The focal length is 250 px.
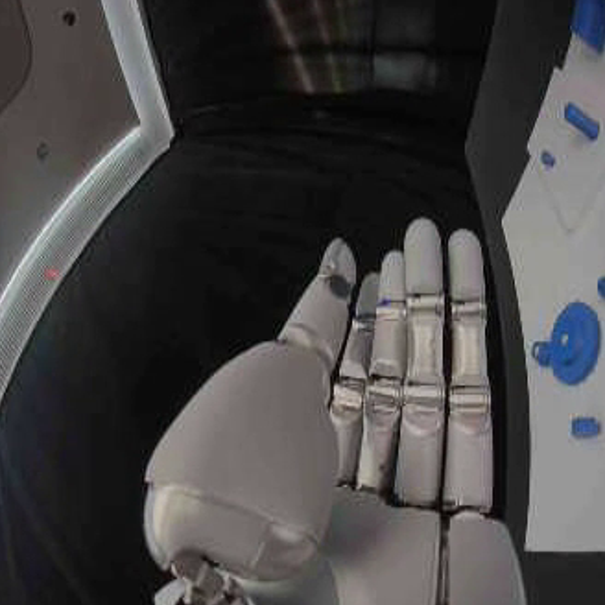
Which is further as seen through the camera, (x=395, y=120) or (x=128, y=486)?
(x=395, y=120)

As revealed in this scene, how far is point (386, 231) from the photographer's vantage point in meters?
0.991

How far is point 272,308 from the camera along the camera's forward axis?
0.831m

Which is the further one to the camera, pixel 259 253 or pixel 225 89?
pixel 225 89

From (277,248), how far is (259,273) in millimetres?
123

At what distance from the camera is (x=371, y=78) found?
1068 millimetres

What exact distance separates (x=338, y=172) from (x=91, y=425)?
1395mm

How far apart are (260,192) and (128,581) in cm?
130.9

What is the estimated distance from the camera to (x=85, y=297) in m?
0.941

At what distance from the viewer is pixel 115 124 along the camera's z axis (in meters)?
1.148

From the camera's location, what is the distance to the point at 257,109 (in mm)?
1387

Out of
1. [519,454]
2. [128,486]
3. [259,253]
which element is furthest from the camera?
[259,253]

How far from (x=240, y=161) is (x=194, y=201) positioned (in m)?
0.352

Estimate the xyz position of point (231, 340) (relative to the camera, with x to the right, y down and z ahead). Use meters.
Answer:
(-0.229, 0.094, 0.779)

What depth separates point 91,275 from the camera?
1019mm

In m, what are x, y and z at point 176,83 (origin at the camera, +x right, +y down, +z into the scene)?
(-0.831, -1.192, 1.336)

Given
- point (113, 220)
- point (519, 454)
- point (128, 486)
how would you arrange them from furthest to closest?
point (113, 220)
point (128, 486)
point (519, 454)

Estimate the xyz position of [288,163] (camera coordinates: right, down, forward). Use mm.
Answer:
(-77, -618, 1312)

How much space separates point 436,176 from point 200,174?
4.375 feet

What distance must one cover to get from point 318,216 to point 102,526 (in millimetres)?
1210

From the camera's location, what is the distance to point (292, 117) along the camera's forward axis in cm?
137.9

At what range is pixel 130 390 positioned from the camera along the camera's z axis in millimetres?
701

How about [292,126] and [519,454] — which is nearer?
[519,454]
